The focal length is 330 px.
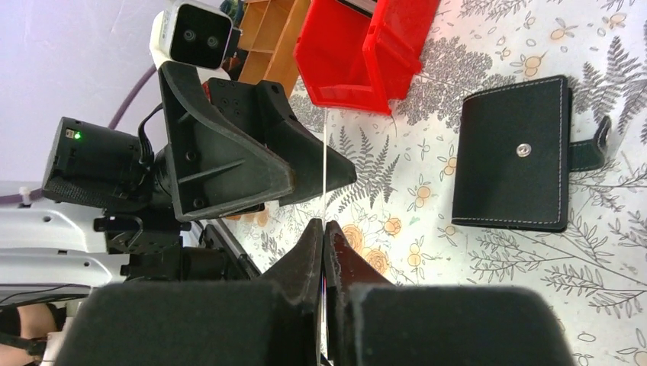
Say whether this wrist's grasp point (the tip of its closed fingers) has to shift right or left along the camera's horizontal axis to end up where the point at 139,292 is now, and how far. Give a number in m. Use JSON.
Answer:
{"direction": "left", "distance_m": 0.018}

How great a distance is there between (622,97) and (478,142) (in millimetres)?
88

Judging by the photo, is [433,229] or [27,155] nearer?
[433,229]

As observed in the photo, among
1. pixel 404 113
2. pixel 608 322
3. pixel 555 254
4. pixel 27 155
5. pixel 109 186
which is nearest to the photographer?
pixel 608 322

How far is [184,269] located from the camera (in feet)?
1.522

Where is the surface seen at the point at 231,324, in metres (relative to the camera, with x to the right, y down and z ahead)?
(-0.009, 0.013, 0.031)

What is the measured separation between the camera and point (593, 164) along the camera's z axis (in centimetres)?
20.9

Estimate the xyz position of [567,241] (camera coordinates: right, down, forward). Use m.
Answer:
(0.158, 0.036, 0.214)

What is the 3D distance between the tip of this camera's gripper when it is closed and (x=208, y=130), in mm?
99

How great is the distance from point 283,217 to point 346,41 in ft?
0.771

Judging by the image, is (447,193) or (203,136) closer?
(203,136)

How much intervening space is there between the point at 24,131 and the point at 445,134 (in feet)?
2.203

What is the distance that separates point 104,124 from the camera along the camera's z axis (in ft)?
2.013

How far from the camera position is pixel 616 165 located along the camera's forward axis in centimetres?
20.4

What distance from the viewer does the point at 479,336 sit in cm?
3.1

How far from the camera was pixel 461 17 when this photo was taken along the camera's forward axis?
12.20 inches

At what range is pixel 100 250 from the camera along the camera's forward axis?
0.314m

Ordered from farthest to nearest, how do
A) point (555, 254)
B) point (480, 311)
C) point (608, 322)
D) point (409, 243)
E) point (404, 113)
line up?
point (404, 113) > point (409, 243) > point (555, 254) > point (608, 322) > point (480, 311)

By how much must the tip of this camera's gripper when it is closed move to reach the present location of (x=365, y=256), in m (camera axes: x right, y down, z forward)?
(0.039, 0.052, 0.181)

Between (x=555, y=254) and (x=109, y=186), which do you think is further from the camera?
(x=109, y=186)

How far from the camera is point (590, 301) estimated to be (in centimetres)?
19.9

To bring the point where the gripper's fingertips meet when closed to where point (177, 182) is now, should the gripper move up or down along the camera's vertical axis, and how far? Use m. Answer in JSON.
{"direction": "up", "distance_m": 0.021}

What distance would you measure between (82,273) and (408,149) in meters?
0.391

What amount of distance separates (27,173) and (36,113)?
0.362 ft

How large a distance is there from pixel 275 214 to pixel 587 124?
35.3cm

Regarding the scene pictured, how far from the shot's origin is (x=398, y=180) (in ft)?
1.054

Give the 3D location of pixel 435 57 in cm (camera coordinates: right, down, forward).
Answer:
(10.7, -12.7, 32.2)
